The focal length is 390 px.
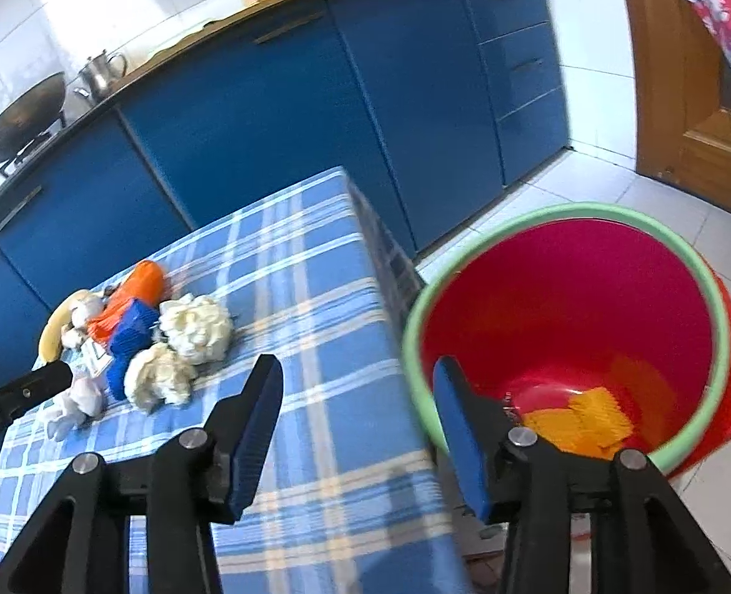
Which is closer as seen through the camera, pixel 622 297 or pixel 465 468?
pixel 465 468

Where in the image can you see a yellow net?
[589, 419]

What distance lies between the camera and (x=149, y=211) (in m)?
0.664

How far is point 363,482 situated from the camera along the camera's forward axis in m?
0.194

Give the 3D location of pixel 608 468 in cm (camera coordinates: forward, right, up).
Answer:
(6.9, 5.6, -4.1)

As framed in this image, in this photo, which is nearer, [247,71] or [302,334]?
[302,334]

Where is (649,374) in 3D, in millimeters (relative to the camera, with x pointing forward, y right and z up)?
(306, 287, -85)

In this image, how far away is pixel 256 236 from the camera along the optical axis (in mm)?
424

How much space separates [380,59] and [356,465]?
2.700 feet

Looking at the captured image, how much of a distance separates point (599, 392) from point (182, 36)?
128.6cm

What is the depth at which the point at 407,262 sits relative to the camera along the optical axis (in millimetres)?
618

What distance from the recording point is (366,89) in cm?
76.3

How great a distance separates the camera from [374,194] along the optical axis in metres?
0.916

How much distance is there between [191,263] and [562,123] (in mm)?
1309

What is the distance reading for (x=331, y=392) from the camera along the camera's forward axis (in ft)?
0.802

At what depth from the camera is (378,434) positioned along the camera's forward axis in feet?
0.697

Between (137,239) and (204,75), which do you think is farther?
(137,239)

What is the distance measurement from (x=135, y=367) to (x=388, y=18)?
0.836m
